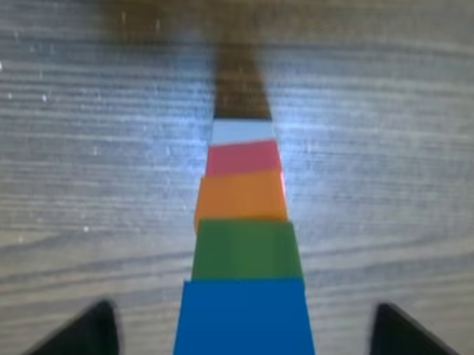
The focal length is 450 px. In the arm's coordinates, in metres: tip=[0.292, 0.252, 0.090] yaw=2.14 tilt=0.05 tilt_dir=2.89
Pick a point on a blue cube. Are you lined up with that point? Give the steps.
Blue cube: at (245, 339)
Where the gripper would land: (248, 324)
Gap right in the image ≈ -0.001 m
Gap up in the image ≈ 0.009 m, ignoring height (the point only appears below the landing spot because of the viewpoint)
Image right, in the arm's axes = (cos(yaw), sin(yaw)) = (cos(2.14), sin(2.14)) = (-0.539, 0.842)
Image up, in the arm's axes = (-sin(yaw), cos(yaw)) = (-0.842, -0.539)
Move = gap right × image right + gap up × image up = -0.001 × (-0.539, 0.842) + 0.009 × (-0.842, -0.539) = (-0.007, -0.006) m
Goal = tip + move = (0.292, 0.252) + (-0.007, -0.006) = (0.285, 0.246) m
Length of the move = √((-0.007)² + (-0.006)²) = 0.009 m
Lined up (within 0.02 m)? 0.009 < 0.02, so yes
